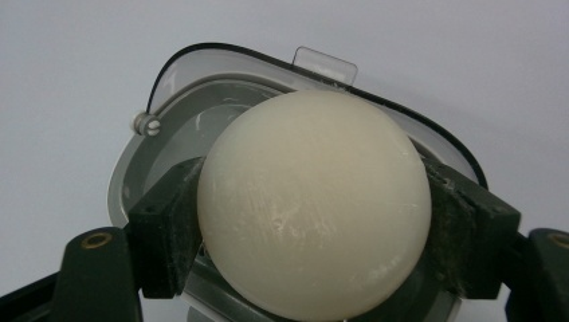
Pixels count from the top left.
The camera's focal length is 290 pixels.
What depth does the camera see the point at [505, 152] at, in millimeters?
134 millimeters.
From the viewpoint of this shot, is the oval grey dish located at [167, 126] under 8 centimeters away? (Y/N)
N.
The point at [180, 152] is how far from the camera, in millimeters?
125 millimeters.
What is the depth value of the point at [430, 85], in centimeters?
15 centimeters.
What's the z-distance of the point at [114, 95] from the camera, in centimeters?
18 centimeters.
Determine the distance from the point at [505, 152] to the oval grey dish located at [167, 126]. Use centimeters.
15 centimeters.
